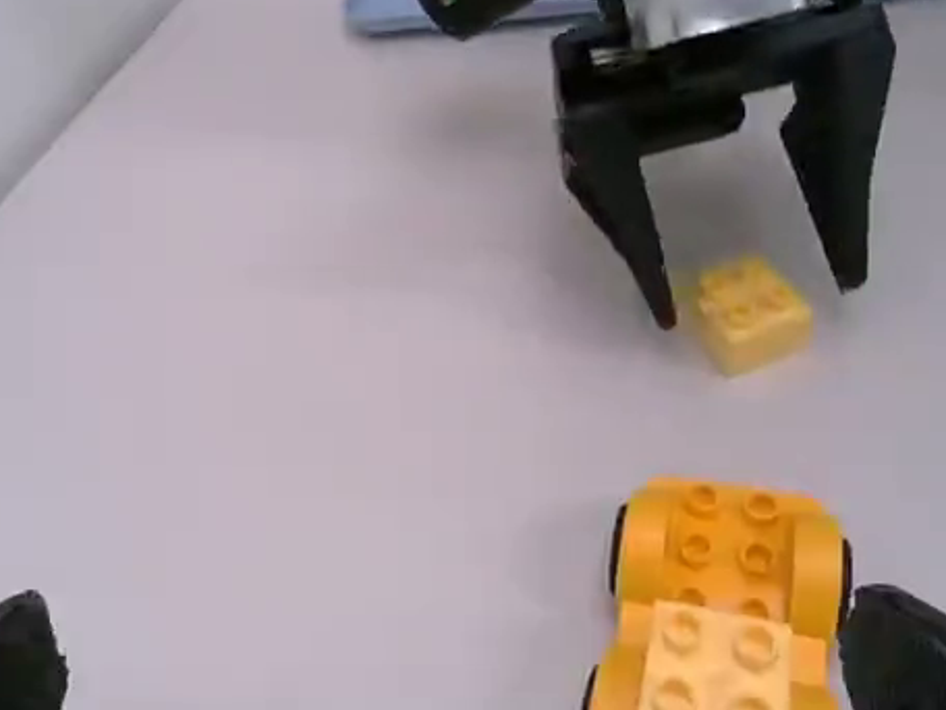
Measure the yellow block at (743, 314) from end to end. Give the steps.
True size ≈ 3.6 cm
Edges: (698, 336), (796, 290)
Size in pixels = √((796 - 698)² + (336 - 290)²) = 108 px
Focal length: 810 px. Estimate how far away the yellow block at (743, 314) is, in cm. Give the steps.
Distance = focal length × true size / size in pixels = 810 × 3.6 / 108 = 27.0 cm
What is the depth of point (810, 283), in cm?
30.9
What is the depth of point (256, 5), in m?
0.596
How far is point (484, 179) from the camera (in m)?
0.396
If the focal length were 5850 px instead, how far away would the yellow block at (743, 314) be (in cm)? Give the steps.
Distance = focal length × true size / size in pixels = 5850 × 3.6 / 108 = 195.0 cm
